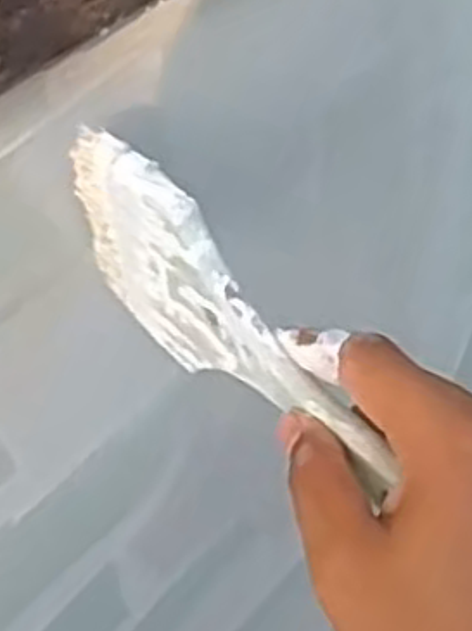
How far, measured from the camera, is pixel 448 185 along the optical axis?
0.732 m

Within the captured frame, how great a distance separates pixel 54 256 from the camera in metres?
0.454

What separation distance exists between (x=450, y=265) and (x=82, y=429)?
0.369 meters

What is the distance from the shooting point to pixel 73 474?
56.3cm

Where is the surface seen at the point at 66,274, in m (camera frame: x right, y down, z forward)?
(-0.072, -0.018, 0.465)

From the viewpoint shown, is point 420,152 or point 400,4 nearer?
point 400,4

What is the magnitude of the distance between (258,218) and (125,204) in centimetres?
18.9

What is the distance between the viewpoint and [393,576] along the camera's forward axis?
1.038ft

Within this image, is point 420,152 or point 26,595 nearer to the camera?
point 26,595

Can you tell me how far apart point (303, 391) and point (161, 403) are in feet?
0.751

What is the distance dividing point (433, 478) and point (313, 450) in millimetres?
48

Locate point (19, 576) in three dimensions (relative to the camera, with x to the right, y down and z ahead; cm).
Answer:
(-10.9, 13.0, 57.7)

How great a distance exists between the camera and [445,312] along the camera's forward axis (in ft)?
2.825

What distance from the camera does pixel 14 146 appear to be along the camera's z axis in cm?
40.6

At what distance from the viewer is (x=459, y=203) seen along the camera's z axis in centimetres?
76.4

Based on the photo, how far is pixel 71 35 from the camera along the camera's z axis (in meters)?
0.356

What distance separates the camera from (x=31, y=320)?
0.467 m

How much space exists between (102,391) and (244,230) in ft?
0.356

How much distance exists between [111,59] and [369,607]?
0.734 feet

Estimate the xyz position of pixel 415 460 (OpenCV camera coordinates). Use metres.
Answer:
(0.052, 0.041, 0.322)

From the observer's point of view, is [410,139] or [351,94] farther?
[410,139]
